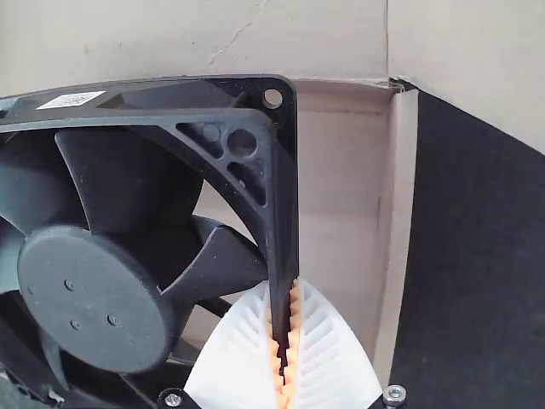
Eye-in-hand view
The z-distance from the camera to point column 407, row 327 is 221 mm.
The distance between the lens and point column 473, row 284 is 211 mm.
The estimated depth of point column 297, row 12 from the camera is 211 mm.
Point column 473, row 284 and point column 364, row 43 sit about 128 mm from each other.
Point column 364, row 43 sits 207 mm from the camera.
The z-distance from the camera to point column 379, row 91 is 209 mm.
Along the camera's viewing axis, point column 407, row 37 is 202 mm out.
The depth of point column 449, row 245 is 211 mm.
